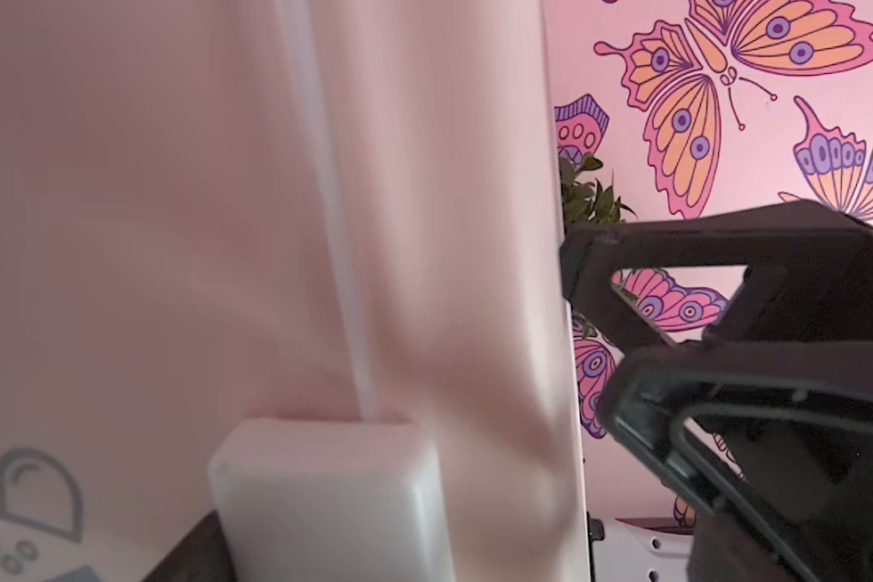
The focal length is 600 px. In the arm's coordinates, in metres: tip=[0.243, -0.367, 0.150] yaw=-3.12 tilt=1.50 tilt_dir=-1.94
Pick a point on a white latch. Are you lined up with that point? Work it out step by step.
White latch: pixel (342, 574)
Going straight down, the gripper lands at: (35, 569)
Gap right in the picture ≈ -0.014 m, ignoring height (the point only appears right of the landing spot because of the viewpoint)
Gap up in the picture ≈ -0.006 m
Picture right, in the arm's axes = (cos(yaw), sin(yaw)) = (cos(-3.12), sin(-3.12)) = (-1.000, -0.022)
Picture up, in the arm's axes = (-sin(yaw), cos(yaw)) = (0.022, -1.000)
Move = gap right × picture right + gap up × picture up = -0.014 × (-1.000, -0.022) + (-0.006) × (0.022, -1.000) = (0.014, 0.006) m
Goal = tip + move = (0.243, -0.367) + (0.014, 0.006) = (0.257, -0.361) m
Length of the move = √(0.014² + 0.006²) = 0.015 m
Lined up (within 0.02 m)? 0.015 < 0.02, so yes
